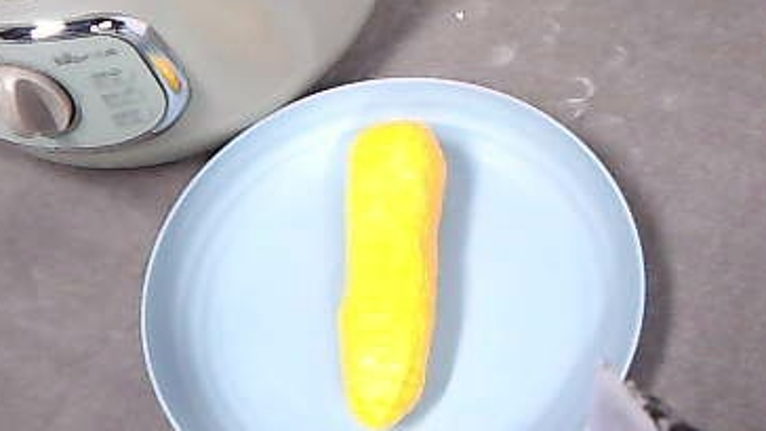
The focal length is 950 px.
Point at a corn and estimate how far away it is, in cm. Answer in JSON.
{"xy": [394, 186], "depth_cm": 38.3}
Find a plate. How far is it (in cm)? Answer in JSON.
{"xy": [539, 240], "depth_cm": 39.1}
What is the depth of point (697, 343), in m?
0.358
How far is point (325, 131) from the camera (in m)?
0.438
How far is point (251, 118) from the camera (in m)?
0.435
